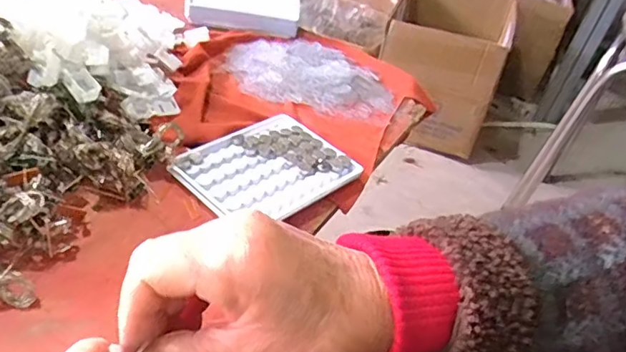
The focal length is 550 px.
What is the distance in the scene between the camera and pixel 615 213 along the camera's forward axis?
32.4 cm

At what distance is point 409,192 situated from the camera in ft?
4.395

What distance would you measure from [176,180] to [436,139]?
1.150m

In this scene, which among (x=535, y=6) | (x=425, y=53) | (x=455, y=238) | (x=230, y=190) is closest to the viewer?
(x=455, y=238)

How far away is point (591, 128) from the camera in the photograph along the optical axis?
1.760m

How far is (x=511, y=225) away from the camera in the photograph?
0.318m

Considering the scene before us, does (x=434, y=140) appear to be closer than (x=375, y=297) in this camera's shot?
No

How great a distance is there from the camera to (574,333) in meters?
0.294

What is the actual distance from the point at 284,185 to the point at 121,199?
12.1 cm

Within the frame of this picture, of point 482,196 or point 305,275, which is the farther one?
point 482,196

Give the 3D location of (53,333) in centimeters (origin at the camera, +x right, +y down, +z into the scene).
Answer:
(-14.5, 8.8, 29.8)

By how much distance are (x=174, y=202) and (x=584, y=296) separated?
0.871 feet

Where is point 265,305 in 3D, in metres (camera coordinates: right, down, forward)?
(-0.019, 0.053, 0.226)

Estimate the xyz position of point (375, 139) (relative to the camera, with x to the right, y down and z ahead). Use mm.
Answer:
(58, -34, 525)

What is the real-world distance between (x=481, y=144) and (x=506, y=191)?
0.185 meters

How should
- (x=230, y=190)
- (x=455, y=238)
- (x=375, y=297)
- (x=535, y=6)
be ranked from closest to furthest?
(x=375, y=297), (x=455, y=238), (x=230, y=190), (x=535, y=6)

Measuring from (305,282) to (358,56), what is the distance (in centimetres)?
44.6

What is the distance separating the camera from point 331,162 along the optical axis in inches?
17.86

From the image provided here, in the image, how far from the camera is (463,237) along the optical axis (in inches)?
11.22

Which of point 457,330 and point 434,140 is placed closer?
point 457,330

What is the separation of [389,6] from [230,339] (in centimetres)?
152.4

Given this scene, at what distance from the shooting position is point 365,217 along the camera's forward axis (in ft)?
4.109

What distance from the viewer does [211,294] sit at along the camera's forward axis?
0.225 meters
